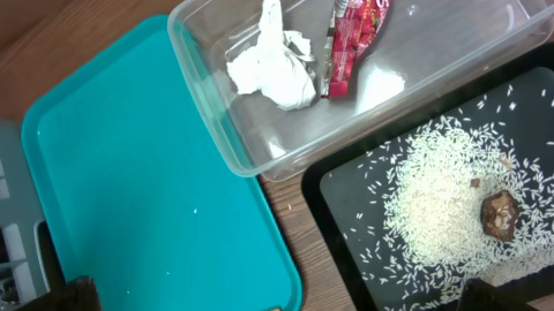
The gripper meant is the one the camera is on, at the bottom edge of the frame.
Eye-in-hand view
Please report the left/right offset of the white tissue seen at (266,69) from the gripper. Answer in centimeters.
Left by 1.4 centimeters
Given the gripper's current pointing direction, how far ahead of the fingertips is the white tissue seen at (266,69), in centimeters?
32.6 centimeters
